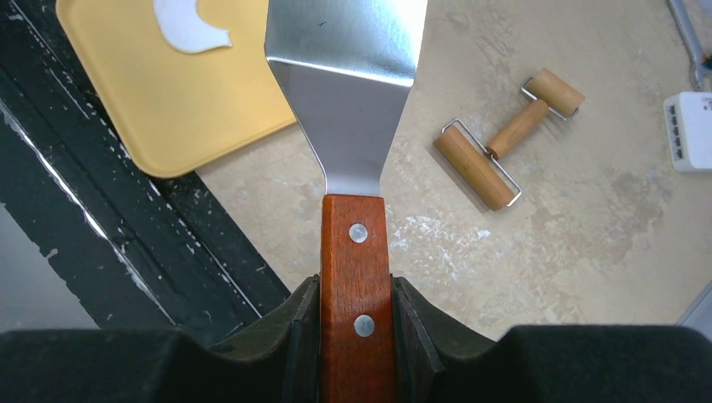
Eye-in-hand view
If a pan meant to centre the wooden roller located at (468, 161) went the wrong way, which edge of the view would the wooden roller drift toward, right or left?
right
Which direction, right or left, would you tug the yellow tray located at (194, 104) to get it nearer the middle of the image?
right
